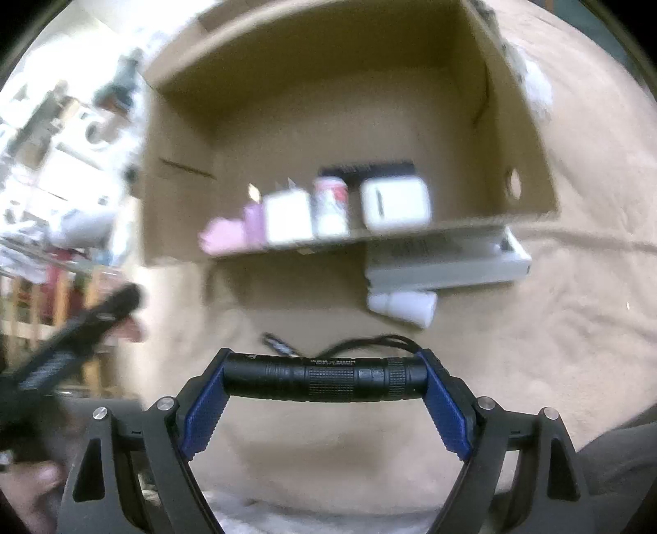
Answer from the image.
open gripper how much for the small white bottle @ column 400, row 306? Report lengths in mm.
22mm

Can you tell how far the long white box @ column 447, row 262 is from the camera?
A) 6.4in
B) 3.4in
A)

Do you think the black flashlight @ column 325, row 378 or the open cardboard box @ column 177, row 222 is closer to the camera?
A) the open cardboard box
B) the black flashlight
B)

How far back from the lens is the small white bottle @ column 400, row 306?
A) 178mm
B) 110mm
A)

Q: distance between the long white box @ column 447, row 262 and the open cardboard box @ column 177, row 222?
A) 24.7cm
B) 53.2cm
A)

